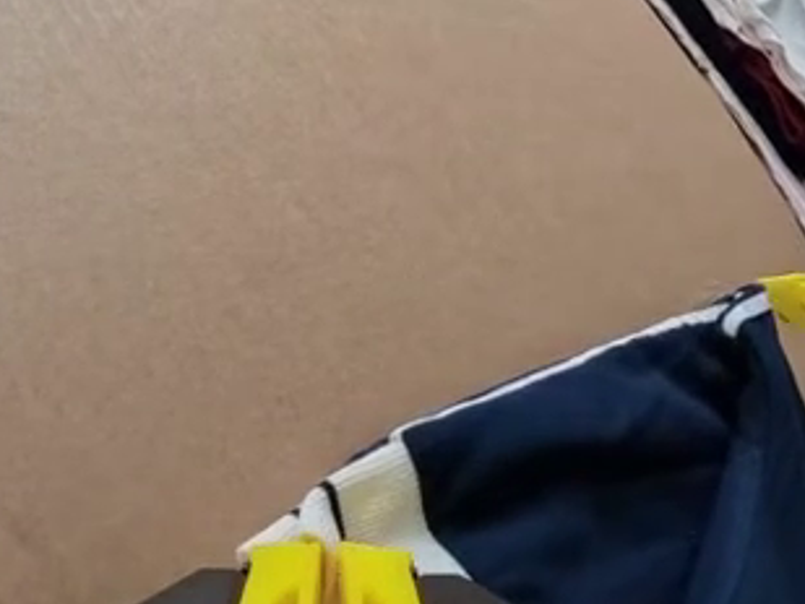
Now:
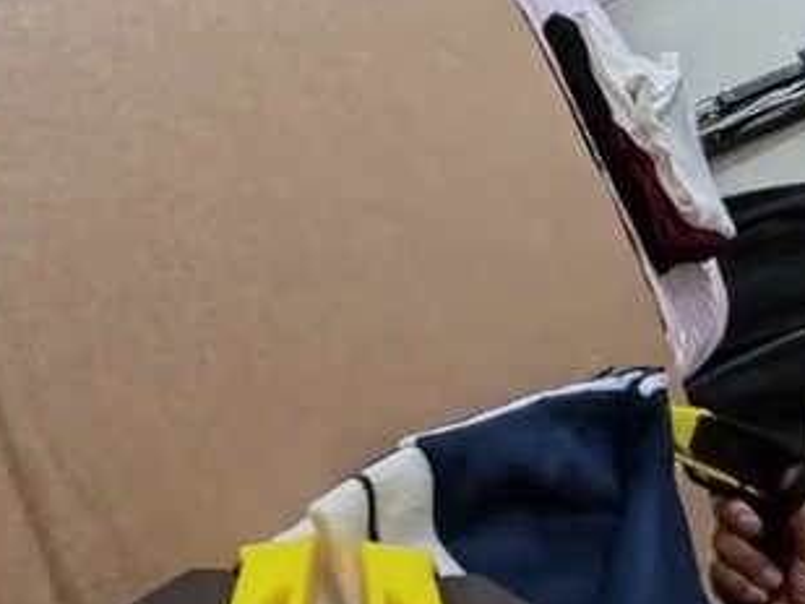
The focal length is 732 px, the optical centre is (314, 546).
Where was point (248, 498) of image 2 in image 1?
[210, 505]
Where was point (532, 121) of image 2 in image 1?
[606, 37]
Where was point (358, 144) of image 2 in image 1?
[356, 104]
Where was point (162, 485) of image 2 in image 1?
[104, 504]
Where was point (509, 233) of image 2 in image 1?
[576, 161]
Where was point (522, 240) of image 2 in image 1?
[595, 167]
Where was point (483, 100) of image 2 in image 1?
[534, 26]
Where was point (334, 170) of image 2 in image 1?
[323, 138]
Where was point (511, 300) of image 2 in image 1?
[581, 235]
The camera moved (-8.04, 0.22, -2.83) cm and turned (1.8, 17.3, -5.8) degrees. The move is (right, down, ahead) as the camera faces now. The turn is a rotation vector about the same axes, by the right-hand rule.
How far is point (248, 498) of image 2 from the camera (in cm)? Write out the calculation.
Same point in image 1: (210, 505)
Lens distortion: small
Without the rotation = (210, 505) rotated by (-1.8, -17.3, 5.8) degrees = (-28, 502)
Parallax in x = -28 - 248 = -276 px
Pixels from centre = -28 - 314 = -342 px
Depth = (focal length · move right - pixels from centre · move ahead) / parallax = (732 · (-8.04) - (-342) · (-2.83)) / (-276) = (-5885.28 - 967.86) / (-276) = -6853.14 / (-276) = 24.8 cm
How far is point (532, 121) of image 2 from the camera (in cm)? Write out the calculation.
Same point in image 1: (606, 37)
Lens distortion: too large to triangulate
Depth by eye ≈ 61.7 cm
